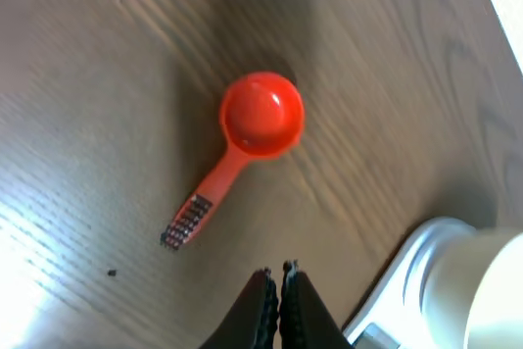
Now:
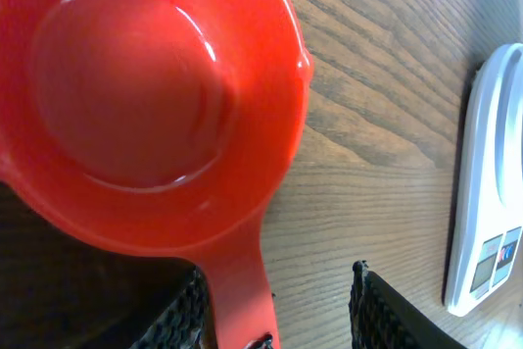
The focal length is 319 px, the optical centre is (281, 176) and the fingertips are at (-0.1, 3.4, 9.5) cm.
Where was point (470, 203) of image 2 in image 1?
[379, 291]
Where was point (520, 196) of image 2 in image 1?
[416, 311]
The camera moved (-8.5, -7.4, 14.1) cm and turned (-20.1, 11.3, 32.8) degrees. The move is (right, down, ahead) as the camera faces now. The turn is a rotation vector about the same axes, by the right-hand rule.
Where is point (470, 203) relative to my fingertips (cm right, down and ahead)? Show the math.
Same point in image 1: (379, 291)
Lens distortion: small
With the camera's turn undone = (379, 291) rotated by (20.1, -11.3, -32.8) degrees = (326, 129)
Disparity in x = 326 - 470 = -144 px
Pixels from centre = 326 - 281 = 45 px
Depth = (focal length · move right - pixels from centre · move ahead) / disparity = (319 · (-8.5) - 45 · 14.1) / (-144) = (-2711.5 - 634.5) / (-144) = -3346 / (-144) = 23.2 cm
Right of the camera ≈ 13.9 cm
Down from the camera ≈ 2.0 cm
From the fingertips = (right, down, depth) - fingertips = (13.9, 2.0, 23.2) - (-0.1, 3.4, 9.5) = (14.0, -1.4, 13.7) cm
Between the fingers? no
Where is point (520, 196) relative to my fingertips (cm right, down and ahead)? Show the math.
Same point in image 1: (416, 311)
Lens distortion: small
With the camera's turn undone = (416, 311) rotated by (20.1, -11.3, -32.8) degrees = (361, 126)
Disparity in x = 361 - 520 = -159 px
Pixels from centre = 361 - 281 = 80 px
Depth = (focal length · move right - pixels from centre · move ahead) / disparity = (319 · (-8.5) - 80 · 14.1) / (-159) = (-2711.5 - 1128) / (-159) = -3839.5 / (-159) = 24.1 cm
Right of the camera ≈ 18.2 cm
Down from the camera ≈ 1.6 cm
From the fingertips = (right, down, depth) - fingertips = (18.2, 1.6, 24.1) - (-0.1, 3.4, 9.5) = (18.3, -1.8, 14.6) cm
Between the fingers? no
